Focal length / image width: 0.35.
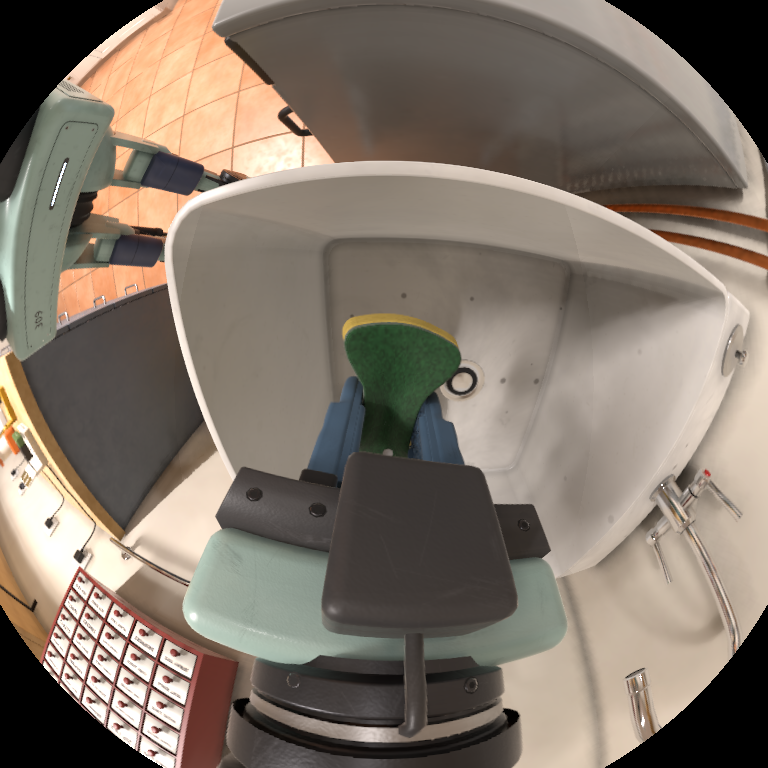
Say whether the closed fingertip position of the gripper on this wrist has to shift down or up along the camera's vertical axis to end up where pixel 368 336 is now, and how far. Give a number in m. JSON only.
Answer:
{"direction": "up", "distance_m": 0.033}

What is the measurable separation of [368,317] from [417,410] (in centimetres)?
5.5

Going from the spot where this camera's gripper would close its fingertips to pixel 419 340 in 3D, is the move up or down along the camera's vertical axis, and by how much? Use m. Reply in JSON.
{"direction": "up", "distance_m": 0.032}

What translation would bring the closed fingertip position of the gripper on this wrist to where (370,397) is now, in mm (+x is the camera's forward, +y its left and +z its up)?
(-24, 10, 4)

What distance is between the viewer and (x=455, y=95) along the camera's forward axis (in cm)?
16.4

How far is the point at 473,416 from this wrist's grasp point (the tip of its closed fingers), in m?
0.42

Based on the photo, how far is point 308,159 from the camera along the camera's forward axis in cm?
69.2

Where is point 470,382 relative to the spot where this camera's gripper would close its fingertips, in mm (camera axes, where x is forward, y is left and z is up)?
(333, -162, 14)

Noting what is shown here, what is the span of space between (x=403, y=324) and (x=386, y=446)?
7.4 cm

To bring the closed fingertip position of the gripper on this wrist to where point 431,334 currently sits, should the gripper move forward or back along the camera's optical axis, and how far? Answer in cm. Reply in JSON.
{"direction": "back", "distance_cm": 3.5}

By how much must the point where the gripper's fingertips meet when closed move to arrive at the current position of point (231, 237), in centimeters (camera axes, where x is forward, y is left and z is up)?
(0.1, 11.9, 12.3)

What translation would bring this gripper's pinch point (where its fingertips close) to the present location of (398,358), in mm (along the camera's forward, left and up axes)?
(-29, -4, 24)

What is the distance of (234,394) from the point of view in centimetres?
19.7

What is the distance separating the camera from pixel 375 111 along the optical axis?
217mm

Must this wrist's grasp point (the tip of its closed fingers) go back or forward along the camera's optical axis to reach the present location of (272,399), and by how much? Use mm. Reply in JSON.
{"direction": "forward", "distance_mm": 109}

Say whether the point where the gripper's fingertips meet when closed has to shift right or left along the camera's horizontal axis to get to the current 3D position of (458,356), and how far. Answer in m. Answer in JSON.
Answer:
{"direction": "right", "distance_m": 0.033}

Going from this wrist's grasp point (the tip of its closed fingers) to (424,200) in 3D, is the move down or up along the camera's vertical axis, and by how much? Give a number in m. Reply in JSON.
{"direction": "up", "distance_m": 0.126}

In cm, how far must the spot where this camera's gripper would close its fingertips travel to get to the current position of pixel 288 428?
19.9

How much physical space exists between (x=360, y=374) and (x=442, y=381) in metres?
0.04

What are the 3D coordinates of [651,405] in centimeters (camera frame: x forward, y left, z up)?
(22.0, -34.5, -2.8)
